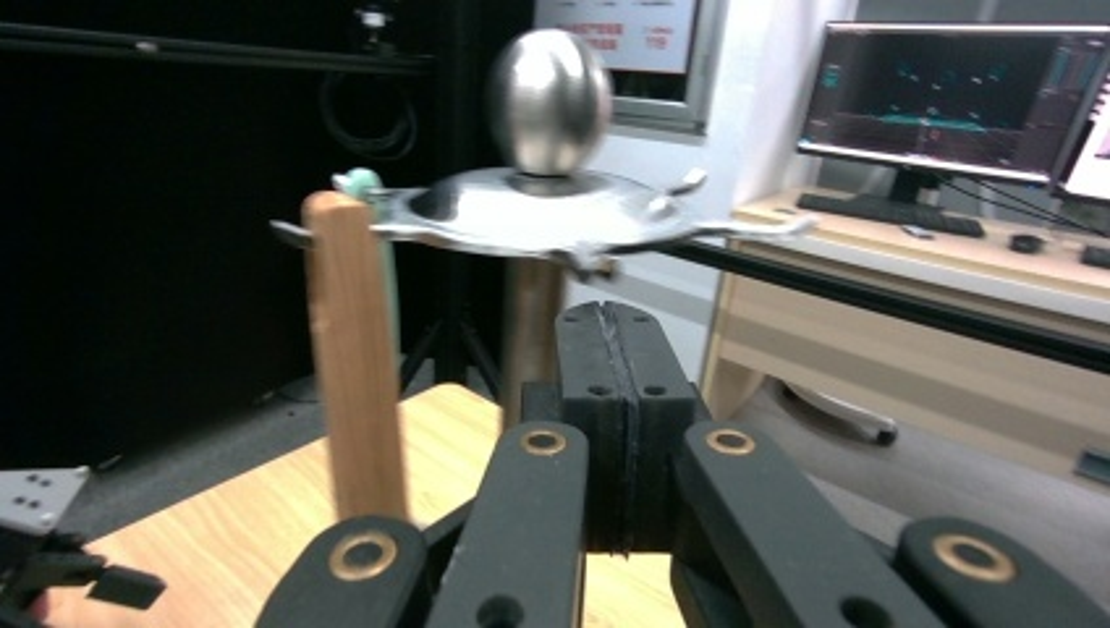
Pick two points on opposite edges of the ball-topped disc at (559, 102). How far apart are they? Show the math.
Actual size ≈ 3.0 cm
Edges: (490, 102), (611, 102)
Apparent size = 611 − 490 = 121 px
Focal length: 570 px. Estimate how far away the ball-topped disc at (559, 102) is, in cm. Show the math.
Depth = focal length × actual size / apparent size = 570 × 3.0 / 121 = 14.1 cm
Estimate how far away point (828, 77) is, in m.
1.586
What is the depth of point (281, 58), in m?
1.225
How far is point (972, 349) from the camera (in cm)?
121.5
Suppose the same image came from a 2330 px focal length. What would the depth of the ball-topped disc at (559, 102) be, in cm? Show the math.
Depth = focal length × actual size / apparent size = 2330 × 3.0 / 121 = 57.8 cm
